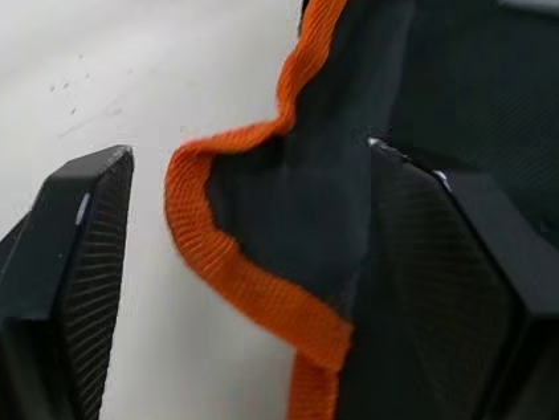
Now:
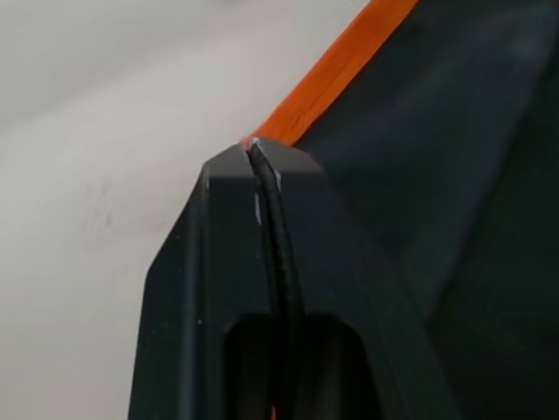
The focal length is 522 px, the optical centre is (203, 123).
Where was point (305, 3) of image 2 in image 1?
out of view
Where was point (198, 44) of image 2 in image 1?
out of view
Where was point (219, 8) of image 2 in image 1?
out of view
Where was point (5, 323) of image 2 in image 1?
out of view
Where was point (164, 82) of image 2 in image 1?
out of view
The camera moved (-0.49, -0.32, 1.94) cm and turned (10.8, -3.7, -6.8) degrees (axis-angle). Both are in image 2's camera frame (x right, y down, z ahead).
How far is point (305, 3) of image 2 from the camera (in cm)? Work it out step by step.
Same point in image 1: out of view, so can't triangulate
Depth by eye ≈ 18.2 cm
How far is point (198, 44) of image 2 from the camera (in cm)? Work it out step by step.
Same point in image 1: out of view, so can't triangulate
Depth by eye ≈ 18.0 cm
